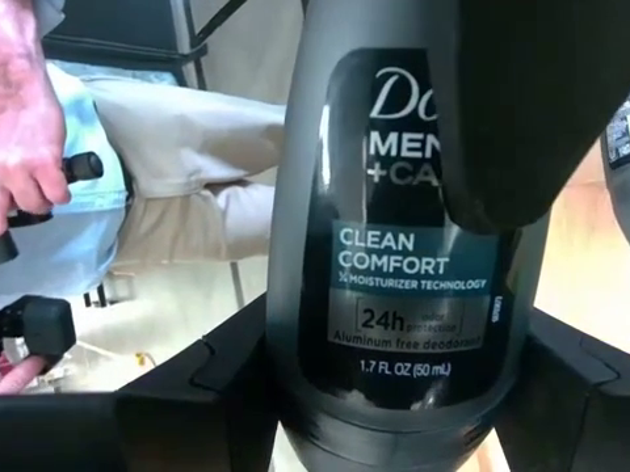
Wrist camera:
Question: Tell me the distance from the viewpoint to point (366, 403). Measure in mm. Answer in JSON.
Answer: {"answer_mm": 63}

Question: Tell me the distance from the viewpoint to point (127, 299). Measure in mm. Answer in JSON.
Answer: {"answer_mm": 3139}

Question: Estimate the distance between the camera and point (305, 255). Measure in mm. Answer in JSON.
Answer: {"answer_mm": 62}

Question: Estimate depth: point (168, 437). Measure in mm. Answer in JSON.
Answer: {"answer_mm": 44}

Question: Tell me the distance from the viewpoint to point (508, 329). Measure in mm. Answer in JSON.
Answer: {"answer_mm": 63}

